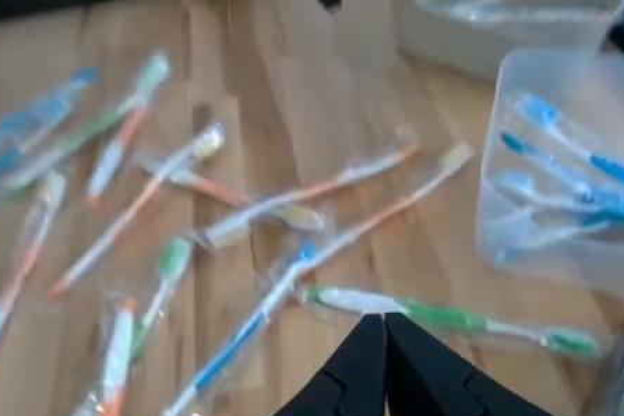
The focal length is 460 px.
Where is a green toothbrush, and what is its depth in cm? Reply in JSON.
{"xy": [568, 342], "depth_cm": 28.4}
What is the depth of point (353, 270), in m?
0.32
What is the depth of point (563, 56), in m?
0.33
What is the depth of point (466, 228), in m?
0.33
